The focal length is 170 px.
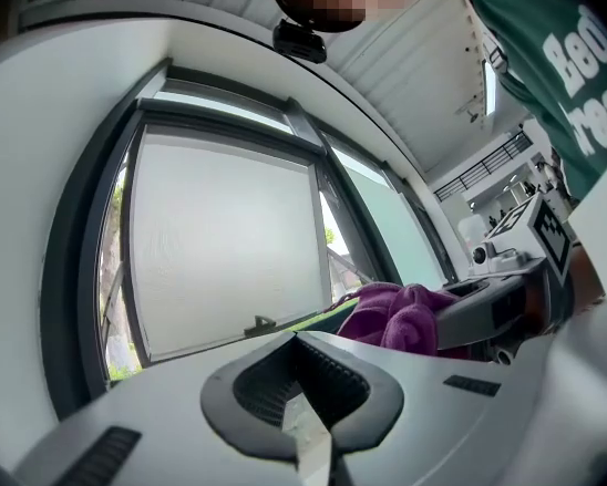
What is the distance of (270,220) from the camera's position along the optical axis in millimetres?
635

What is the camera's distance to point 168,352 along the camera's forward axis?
33.0 centimetres

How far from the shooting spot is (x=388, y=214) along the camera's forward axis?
132.4 centimetres

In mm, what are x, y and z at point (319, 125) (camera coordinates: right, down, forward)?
(154, -1057, 1343)

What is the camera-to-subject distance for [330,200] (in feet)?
2.506

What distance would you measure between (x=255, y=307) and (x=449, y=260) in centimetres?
304.5

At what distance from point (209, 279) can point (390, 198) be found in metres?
1.733

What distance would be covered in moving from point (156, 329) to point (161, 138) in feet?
1.973

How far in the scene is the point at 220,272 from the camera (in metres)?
0.481

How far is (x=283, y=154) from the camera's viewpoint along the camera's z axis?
2.321ft

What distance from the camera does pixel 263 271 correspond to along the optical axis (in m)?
0.574

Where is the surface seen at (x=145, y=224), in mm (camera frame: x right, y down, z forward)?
(-448, -59, 364)

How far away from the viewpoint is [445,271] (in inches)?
68.08

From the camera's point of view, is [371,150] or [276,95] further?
[371,150]

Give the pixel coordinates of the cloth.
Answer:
(395,317)

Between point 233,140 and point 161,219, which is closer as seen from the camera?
point 161,219

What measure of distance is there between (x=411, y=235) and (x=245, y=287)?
1.662 metres

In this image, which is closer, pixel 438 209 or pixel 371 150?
pixel 371 150
